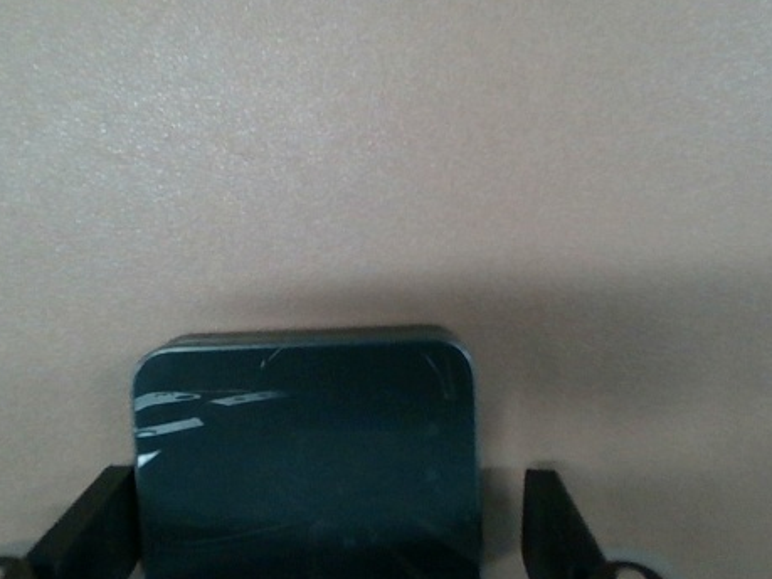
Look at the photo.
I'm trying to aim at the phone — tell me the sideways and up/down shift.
Left 0.2 in, then up 0.7 in.
